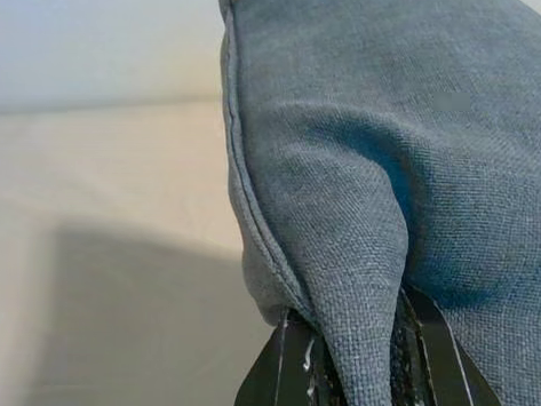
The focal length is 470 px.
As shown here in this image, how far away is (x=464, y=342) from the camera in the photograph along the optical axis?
96 millimetres

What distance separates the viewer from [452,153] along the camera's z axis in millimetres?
106

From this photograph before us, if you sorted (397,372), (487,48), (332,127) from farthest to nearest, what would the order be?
(487,48) > (332,127) > (397,372)

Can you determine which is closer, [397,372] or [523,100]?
[397,372]

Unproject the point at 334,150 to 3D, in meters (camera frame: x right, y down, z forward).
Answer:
(0.015, -0.012, 0.113)

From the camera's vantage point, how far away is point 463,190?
10.0cm

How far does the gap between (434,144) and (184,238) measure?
53.2 cm

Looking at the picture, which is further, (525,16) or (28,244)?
(28,244)

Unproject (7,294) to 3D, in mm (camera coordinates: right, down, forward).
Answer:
(-278, 97, 509)

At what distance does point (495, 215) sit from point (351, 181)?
0.031m

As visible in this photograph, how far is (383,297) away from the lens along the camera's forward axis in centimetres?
8.2

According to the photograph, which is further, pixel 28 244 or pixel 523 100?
pixel 28 244

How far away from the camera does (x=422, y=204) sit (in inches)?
4.01

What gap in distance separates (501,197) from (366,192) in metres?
0.030

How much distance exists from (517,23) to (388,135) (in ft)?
0.269

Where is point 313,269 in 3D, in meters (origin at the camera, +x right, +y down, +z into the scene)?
(0.008, 0.013, 0.088)

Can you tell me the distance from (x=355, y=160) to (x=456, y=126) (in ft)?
0.097

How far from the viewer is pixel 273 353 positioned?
0.079 metres

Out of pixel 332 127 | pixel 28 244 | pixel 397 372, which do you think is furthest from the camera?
pixel 28 244

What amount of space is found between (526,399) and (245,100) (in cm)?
11.4

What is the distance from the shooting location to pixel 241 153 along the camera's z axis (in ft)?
0.445

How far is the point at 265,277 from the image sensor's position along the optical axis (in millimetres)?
102

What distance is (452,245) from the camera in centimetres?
9.8
